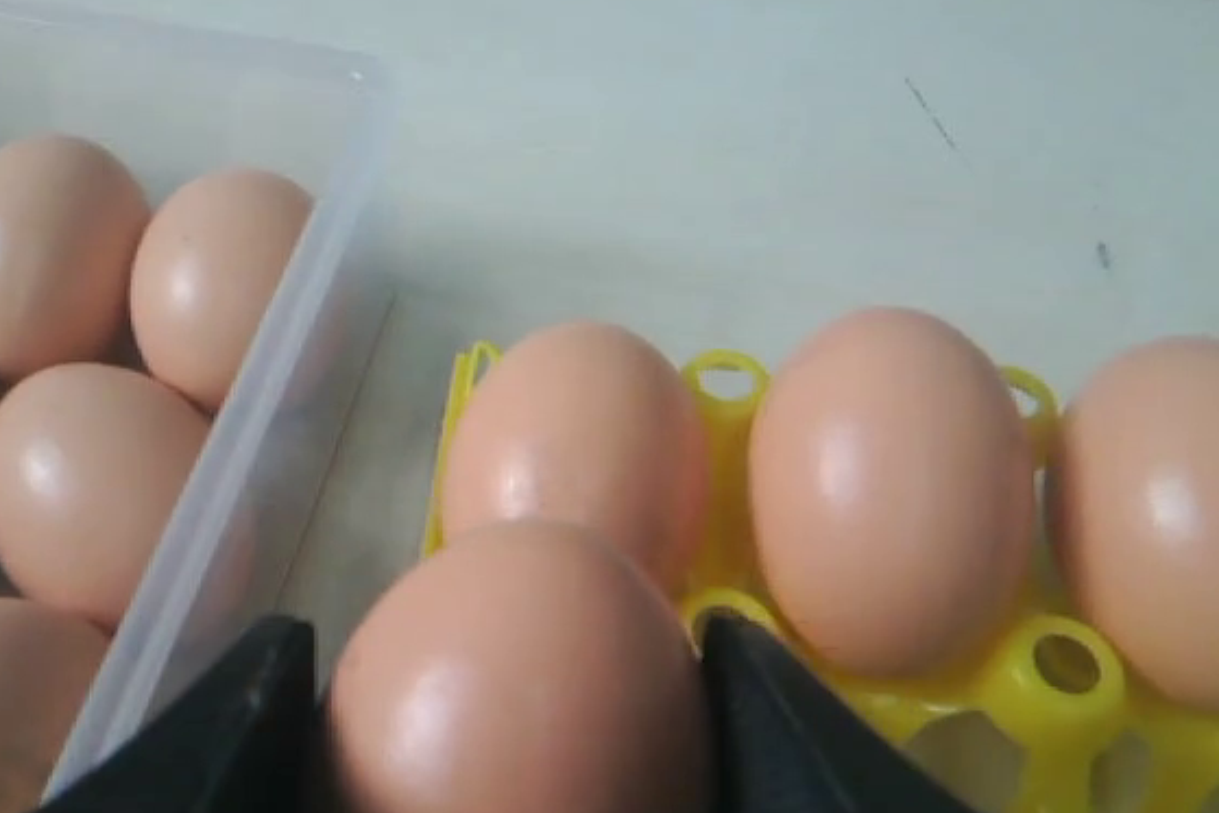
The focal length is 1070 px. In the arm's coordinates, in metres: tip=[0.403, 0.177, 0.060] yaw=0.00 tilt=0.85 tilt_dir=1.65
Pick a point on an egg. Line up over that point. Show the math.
Egg: pixel (892, 465)
Spot straight below the gripper: (513, 694)
Gap right in the image ≈ 0.050 m
Gap up in the image ≈ 0.034 m
Image right, in the arm's axes = (cos(yaw), sin(yaw)) = (cos(0.00), sin(0.00)) = (1.000, 0.000)
Image up, in the arm's axes = (-sin(yaw), cos(yaw)) = (0.000, 1.000)
Move = gap right × image right + gap up × image up = 0.050 × (1.000, 0.000) + 0.034 × (0.000, 1.000) = (0.050, 0.034) m
Target = tip + move = (0.403, 0.177) + (0.050, 0.034) = (0.453, 0.211) m
Distance to move = √(0.050² + 0.034²) = 0.060 m
Lined up already (within 0.02 m)? 0.060 ≥ 0.02, so no
